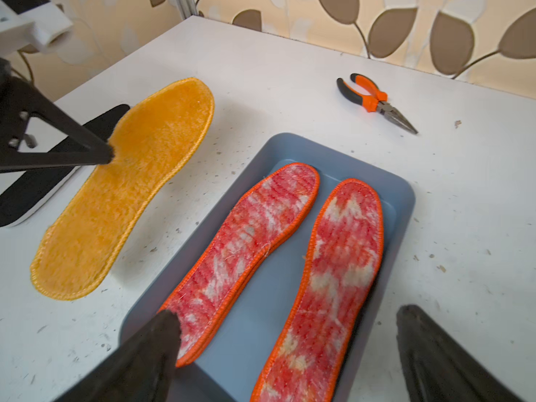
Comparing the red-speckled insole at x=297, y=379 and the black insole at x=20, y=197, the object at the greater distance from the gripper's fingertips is the black insole.
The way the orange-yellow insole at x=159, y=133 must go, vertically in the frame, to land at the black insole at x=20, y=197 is down.
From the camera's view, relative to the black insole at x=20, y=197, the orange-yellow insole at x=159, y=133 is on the right.
